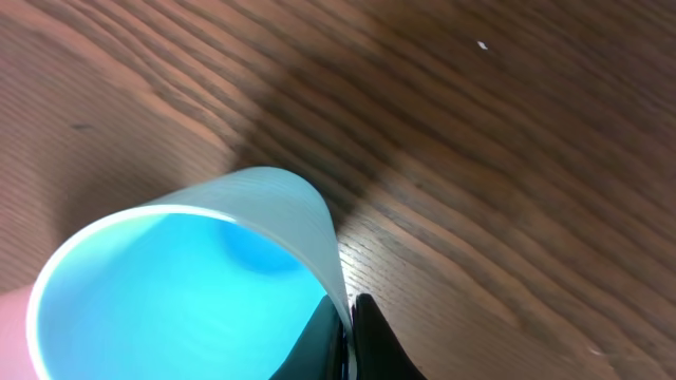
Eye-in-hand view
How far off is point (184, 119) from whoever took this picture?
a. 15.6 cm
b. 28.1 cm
a
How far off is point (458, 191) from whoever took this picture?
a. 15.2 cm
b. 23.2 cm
a
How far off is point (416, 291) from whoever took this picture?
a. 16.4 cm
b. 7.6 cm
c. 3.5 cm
a
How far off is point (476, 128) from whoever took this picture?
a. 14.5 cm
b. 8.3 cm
a
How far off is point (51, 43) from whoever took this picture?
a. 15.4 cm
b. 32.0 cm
a
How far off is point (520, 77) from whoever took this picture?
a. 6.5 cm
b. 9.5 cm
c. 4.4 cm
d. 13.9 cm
d
